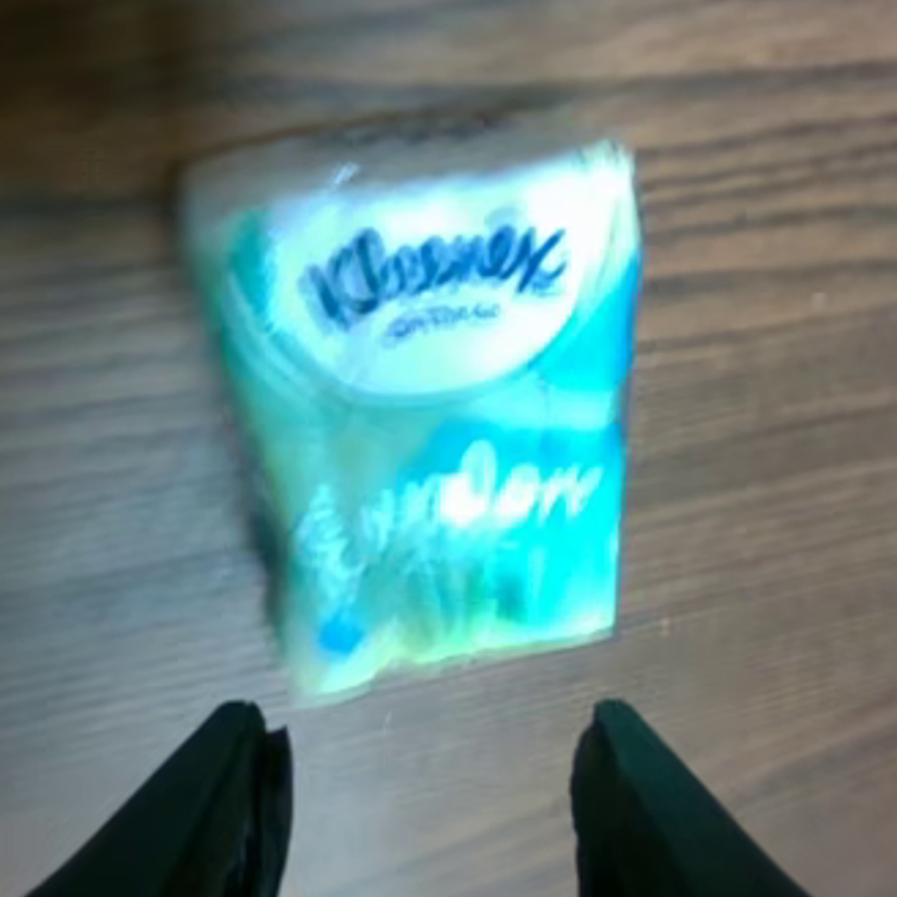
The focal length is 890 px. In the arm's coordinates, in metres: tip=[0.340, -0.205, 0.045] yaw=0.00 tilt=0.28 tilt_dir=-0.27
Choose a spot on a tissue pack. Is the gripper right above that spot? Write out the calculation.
Tissue pack: pixel (425, 408)
Going straight down, the gripper lands at: (343, 605)
Offset right in the image ≈ 0.010 m
Offset up in the image ≈ 0.027 m
Image right, in the arm's axes = (cos(yaw), sin(yaw)) = (cos(0.00), sin(0.00)) = (1.000, 0.000)
Image up, in the arm's axes = (-sin(yaw), cos(yaw)) = (0.000, 1.000)
Move = offset right · image right + offset up · image up = 0.010 · (1.000, 0.000) + 0.027 · (0.000, 1.000) = (0.010, 0.027) m
Goal = tip + move = (0.340, -0.205) + (0.010, 0.027) = (0.350, -0.178) m
Length of the move = √(0.010² + 0.027²) = 0.029 m
Lined up (within 0.02 m)? 0.029 ≥ 0.02, so no
